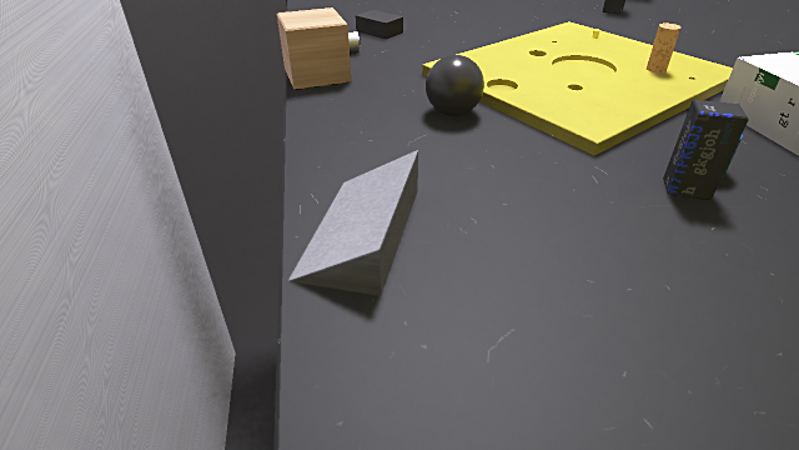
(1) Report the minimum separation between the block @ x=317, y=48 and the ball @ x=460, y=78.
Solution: 0.079 m
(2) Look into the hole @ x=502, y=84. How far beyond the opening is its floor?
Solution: 0.005 m
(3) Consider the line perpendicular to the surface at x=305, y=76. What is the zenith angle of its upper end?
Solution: 90°
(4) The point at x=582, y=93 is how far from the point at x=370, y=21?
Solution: 0.243 m
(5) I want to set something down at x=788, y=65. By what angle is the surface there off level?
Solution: 0°
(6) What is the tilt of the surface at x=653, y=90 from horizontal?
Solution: 0°
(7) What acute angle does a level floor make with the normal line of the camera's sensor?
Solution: 38°
